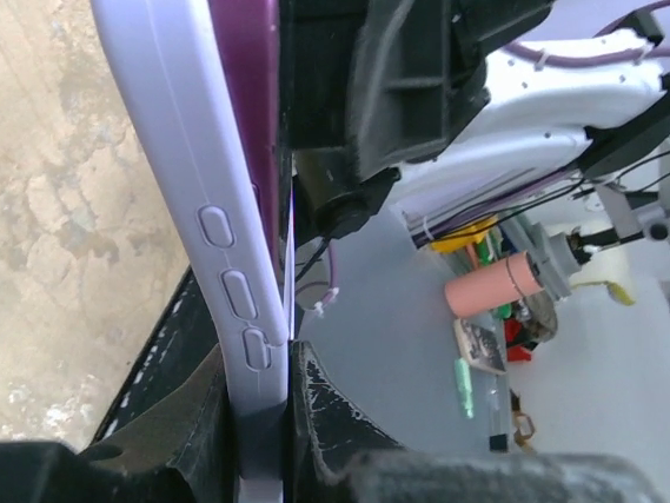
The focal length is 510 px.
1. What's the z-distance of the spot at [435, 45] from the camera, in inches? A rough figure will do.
7 in
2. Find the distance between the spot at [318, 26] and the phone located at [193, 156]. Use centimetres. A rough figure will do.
15 cm
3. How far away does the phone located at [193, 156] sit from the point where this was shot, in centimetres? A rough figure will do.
7 cm
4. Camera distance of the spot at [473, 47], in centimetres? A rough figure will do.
28 cm
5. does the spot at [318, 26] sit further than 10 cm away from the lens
yes
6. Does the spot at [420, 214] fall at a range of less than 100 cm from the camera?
yes
